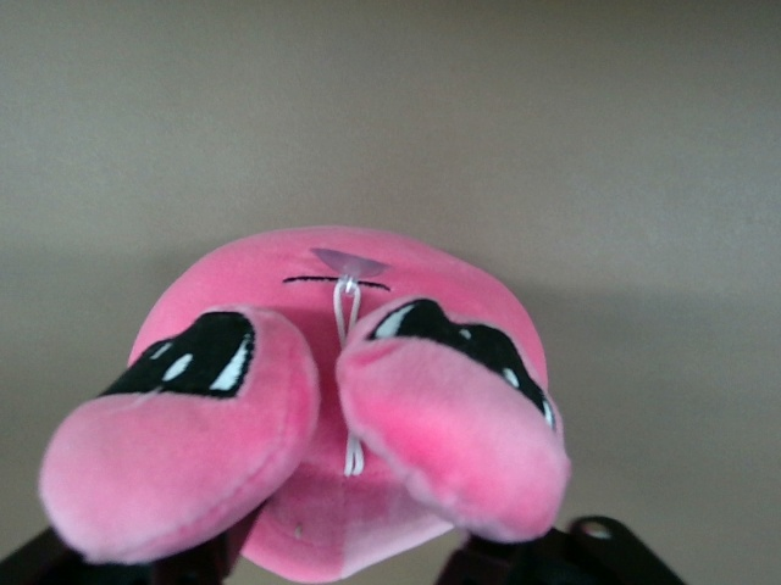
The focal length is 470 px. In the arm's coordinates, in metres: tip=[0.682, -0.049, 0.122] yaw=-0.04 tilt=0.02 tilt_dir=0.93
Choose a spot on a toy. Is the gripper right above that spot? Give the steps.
Toy: pixel (343, 404)
Spot straight below the gripper: (362, 466)
Error right in the image ≈ -0.001 m
Error up in the image ≈ 0.037 m
Image right, in the arm's axes = (cos(yaw), sin(yaw)) = (cos(-0.04), sin(-0.04)) = (0.999, -0.040)
Image up, in the arm's axes = (-sin(yaw), cos(yaw)) = (0.040, 0.999)
Move = error right × image right + error up × image up = -0.001 × (0.999, -0.040) + 0.037 × (0.040, 0.999) = (0.000, 0.037) m
Target = tip + move = (0.682, -0.049) + (0.000, 0.037) = (0.682, -0.012) m
Distance to move = √(0.000² + 0.037²) = 0.037 m
Lined up (within 0.02 m)? 0.037 ≥ 0.02, so no
